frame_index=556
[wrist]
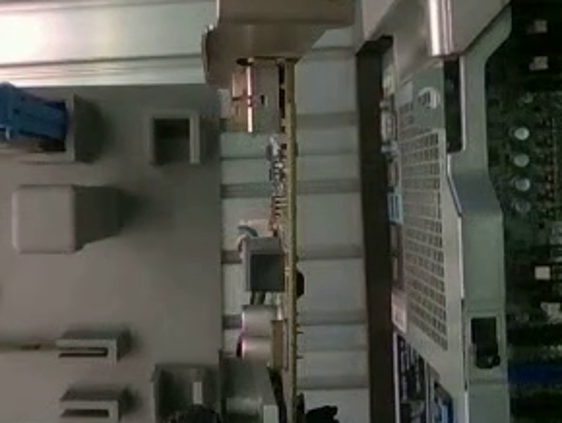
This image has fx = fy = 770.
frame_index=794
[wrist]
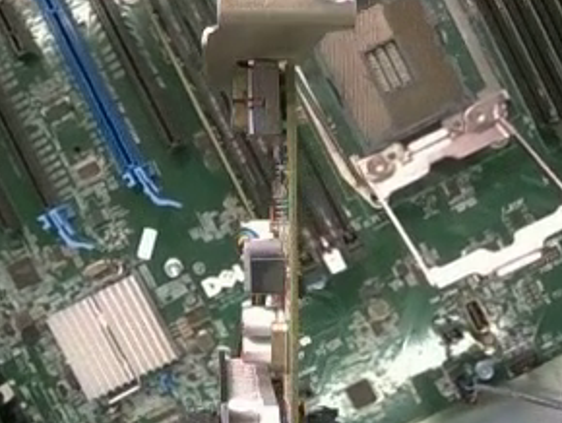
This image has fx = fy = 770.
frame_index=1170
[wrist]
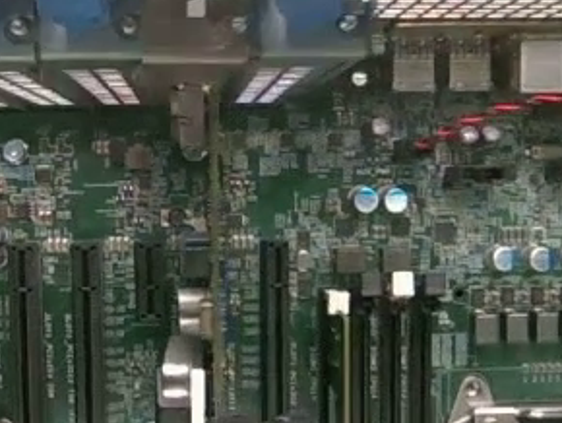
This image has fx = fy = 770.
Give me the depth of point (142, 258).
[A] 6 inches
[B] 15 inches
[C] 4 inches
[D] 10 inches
D
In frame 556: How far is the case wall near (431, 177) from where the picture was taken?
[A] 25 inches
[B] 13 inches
B
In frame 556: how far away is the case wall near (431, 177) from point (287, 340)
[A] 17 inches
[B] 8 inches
B
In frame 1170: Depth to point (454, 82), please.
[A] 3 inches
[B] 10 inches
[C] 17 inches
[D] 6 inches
B
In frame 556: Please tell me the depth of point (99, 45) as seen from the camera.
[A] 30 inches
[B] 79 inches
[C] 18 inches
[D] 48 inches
C
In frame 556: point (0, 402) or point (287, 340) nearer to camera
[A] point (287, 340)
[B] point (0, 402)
A
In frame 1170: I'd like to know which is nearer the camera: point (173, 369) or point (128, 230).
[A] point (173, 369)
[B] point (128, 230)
A
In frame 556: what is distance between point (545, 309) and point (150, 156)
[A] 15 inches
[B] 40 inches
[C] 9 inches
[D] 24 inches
C
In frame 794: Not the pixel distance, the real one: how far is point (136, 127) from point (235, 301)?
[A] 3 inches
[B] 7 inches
A
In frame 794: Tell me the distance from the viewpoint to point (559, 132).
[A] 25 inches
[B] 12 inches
B
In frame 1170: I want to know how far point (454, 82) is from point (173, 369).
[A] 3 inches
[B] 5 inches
B
